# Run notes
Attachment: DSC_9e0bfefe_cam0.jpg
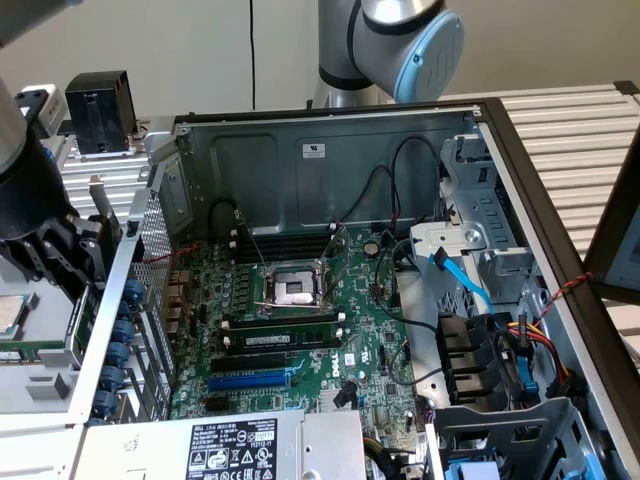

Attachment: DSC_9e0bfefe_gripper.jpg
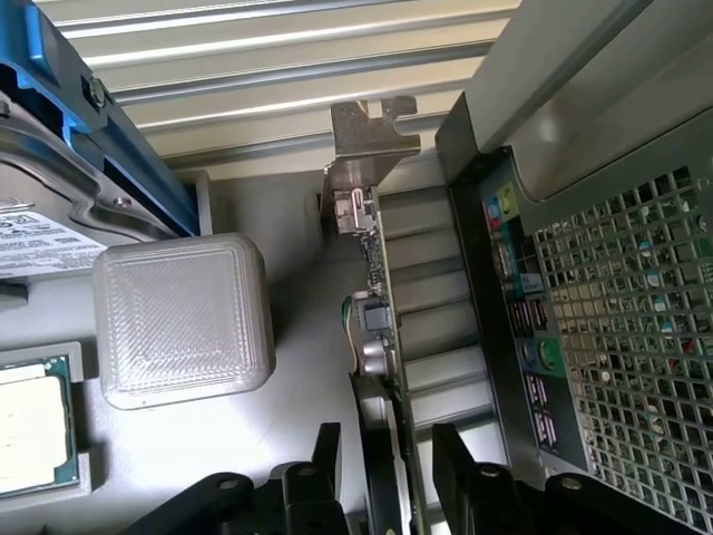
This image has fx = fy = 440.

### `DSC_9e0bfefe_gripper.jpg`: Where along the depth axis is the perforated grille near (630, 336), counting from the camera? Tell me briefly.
Roughly 136 millimetres from the viewpoint.

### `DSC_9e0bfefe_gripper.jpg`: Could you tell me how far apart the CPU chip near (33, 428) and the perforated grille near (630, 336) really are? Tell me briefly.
That's roughly 235 millimetres.

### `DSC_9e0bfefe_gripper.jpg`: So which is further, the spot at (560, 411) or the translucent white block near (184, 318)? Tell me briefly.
the spot at (560, 411)

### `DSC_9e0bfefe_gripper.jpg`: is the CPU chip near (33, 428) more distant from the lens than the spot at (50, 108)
Yep.

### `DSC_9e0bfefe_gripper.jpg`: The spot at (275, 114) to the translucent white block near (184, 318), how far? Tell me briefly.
I get 182 millimetres.

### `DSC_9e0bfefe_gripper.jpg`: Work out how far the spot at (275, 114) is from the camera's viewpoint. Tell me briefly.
About 234 millimetres from the camera.

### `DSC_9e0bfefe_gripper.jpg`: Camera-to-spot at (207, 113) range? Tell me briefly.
Depth: 230 millimetres.

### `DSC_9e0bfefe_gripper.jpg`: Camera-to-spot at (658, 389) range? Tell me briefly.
129 millimetres, roughly.

